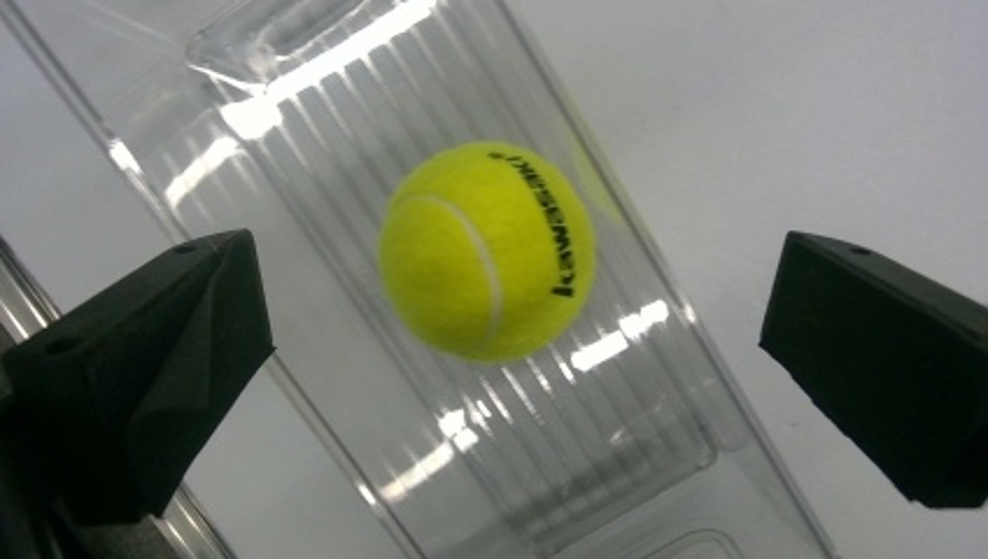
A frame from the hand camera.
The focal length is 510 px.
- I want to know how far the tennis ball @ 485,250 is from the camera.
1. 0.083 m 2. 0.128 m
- 2. 0.128 m
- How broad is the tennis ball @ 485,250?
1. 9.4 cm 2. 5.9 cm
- 2. 5.9 cm
